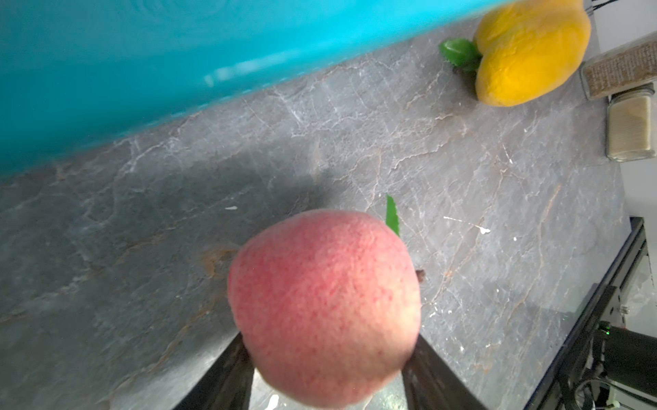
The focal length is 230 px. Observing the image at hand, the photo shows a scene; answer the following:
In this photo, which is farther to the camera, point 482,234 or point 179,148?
point 482,234

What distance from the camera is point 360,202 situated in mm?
157

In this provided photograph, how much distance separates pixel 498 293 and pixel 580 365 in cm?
17.2

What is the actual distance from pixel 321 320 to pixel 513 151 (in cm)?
28.0

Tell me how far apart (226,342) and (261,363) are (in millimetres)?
52

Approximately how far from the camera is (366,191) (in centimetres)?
16.0

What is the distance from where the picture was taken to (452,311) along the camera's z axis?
0.195 m

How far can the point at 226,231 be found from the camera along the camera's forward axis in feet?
0.392

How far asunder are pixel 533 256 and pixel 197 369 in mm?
332

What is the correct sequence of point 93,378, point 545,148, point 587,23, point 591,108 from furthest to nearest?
point 591,108, point 545,148, point 587,23, point 93,378

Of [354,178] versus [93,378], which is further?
[354,178]

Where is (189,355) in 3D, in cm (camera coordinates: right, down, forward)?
(-6.6, 6.7, 11.1)

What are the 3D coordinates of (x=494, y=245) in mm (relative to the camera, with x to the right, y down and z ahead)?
(166, 36, 226)

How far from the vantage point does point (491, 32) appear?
0.571 feet

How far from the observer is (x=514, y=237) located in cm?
24.2

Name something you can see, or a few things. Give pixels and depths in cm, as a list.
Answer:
- pink peach [323, 305]: 7.4 cm
- yellow peach [526, 52]: 16.1 cm

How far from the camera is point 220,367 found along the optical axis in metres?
0.072

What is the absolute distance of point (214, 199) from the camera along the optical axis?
0.385 feet
